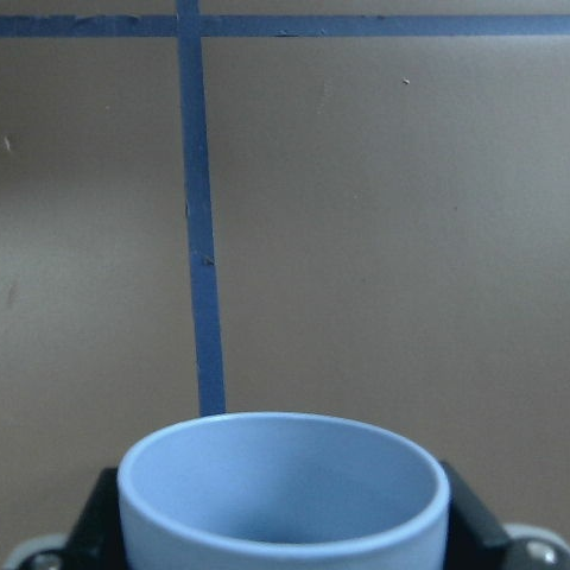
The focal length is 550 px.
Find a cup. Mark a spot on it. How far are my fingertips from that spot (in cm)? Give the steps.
Where the fingertips would meet: at (272, 485), depth ≈ 16.0 cm
Cup: at (257, 489), depth ≈ 16.5 cm
Forward = object depth - fingertip depth = 16.5 - 16.0 = 0.5 cm
Right of the fingertips ≈ -0.4 cm
Down from the fingertips ≈ 0.3 cm
Distance = sqrt(forward^2 + right^2 + down^2) = sqrt(0.5^2 + (-0.4)^2 + 0.3^2) = 0.7 cm
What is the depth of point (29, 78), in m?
0.225
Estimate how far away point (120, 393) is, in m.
0.210
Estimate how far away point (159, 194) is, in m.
0.222
